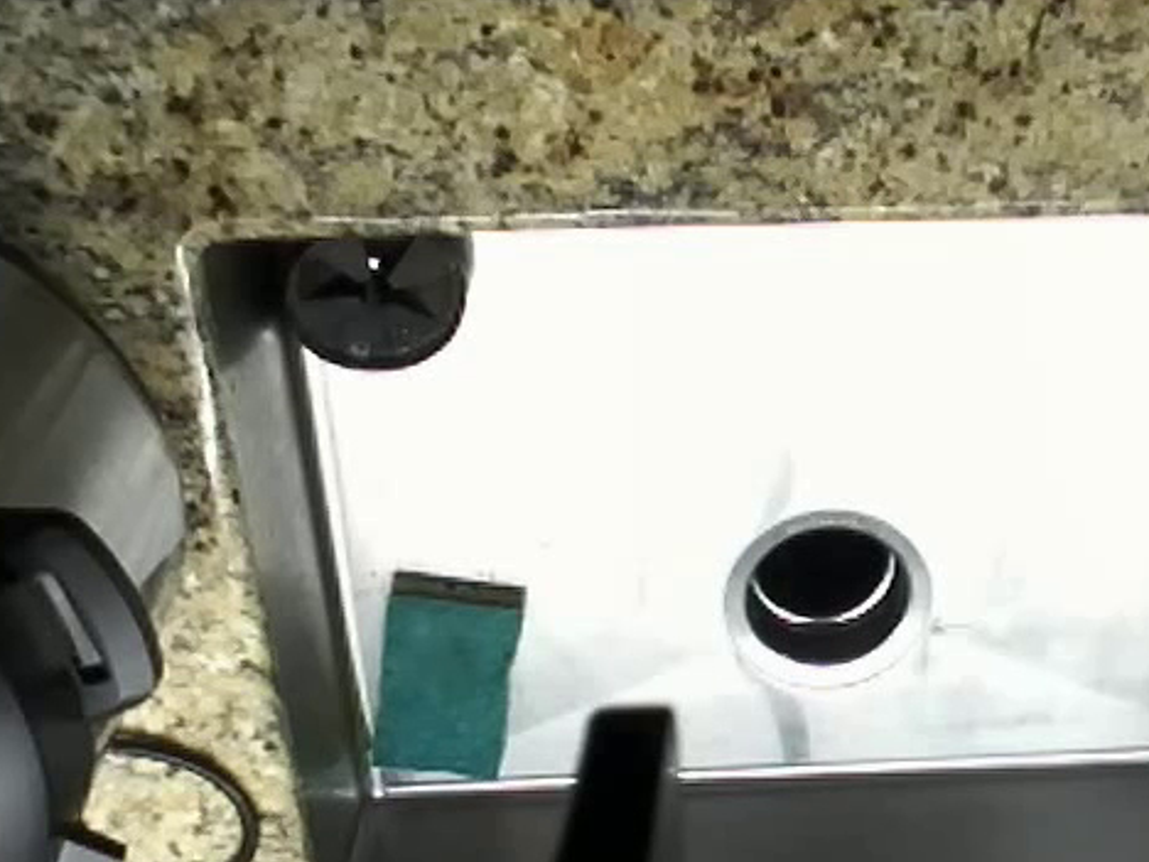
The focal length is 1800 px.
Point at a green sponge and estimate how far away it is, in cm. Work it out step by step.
Pixel: (452, 617)
Endpoints: (381, 669), (508, 682)
Apparent span = √((508 - 381)² + (682 - 669)²) = 128 px
Actual span ≈ 6.4 cm
Distance = focal length · actual span / apparent span = 1800 · 6.4 / 128 = 90.0 cm
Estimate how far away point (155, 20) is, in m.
0.594
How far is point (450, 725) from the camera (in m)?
0.933
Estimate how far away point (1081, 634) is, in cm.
99.1
